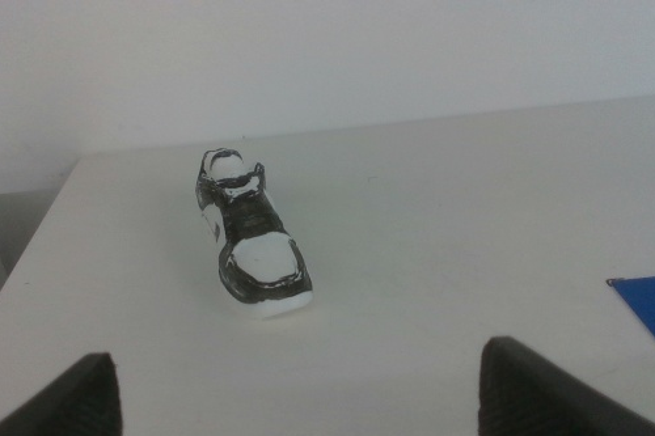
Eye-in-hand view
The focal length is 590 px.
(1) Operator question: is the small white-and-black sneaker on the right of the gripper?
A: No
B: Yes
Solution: A
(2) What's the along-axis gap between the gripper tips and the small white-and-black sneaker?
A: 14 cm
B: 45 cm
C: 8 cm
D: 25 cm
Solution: D
